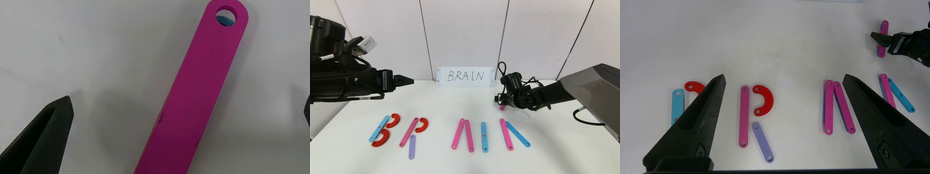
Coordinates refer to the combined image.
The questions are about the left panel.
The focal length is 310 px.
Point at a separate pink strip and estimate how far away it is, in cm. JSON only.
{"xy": [176, 139], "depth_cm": 13.1}
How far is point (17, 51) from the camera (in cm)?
14.9
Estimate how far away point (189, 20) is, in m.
0.154
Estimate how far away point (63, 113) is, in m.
0.117
